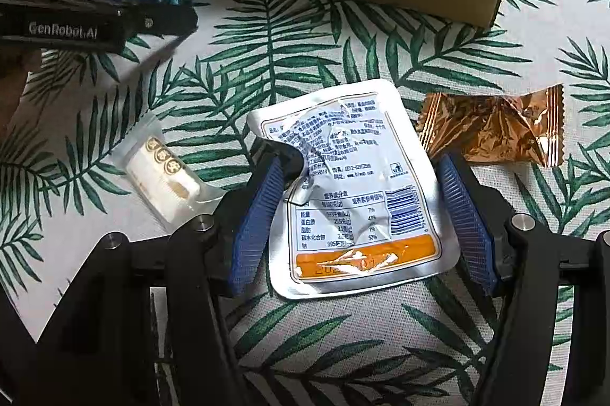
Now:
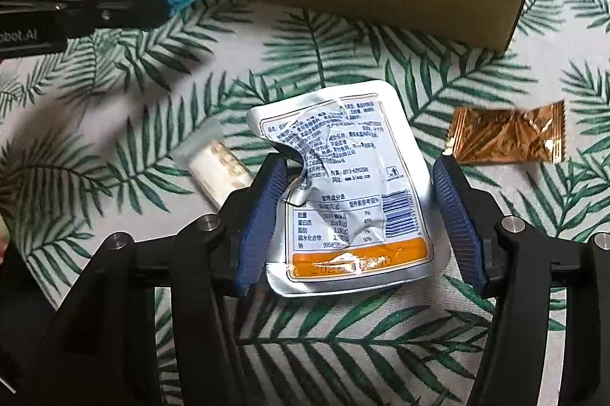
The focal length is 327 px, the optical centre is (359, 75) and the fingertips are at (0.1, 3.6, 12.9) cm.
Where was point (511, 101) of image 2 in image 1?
[497, 85]
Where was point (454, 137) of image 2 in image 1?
[424, 130]
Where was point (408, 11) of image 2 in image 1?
out of view
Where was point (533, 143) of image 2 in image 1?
[523, 140]
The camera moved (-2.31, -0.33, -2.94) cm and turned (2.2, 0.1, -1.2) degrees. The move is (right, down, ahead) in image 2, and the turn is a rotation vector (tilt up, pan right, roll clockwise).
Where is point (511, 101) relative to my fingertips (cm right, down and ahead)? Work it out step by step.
Same point in image 1: (497, 85)
Lens distortion: too large to triangulate
Depth by eye ≈ 17.6 cm
Right of the camera ≈ 8.9 cm
Down from the camera ≈ 1.5 cm
Offset = (right, down, depth) - fingertips = (8.9, 1.5, 17.6) - (0.1, 3.6, 12.9) = (8.8, -2.1, 4.7) cm
Would the fingertips close on that exact spot? no
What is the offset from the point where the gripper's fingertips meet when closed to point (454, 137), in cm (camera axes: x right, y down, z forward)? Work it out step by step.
Same point in image 1: (424, 130)
Lens distortion: too large to triangulate
Depth by eye ≈ 16.3 cm
Right of the camera ≈ 5.0 cm
Down from the camera ≈ 3.2 cm
Offset = (right, down, depth) - fingertips = (5.0, 3.2, 16.3) - (0.1, 3.6, 12.9) = (4.9, -0.4, 3.4) cm
Would the fingertips close on that exact spot? no
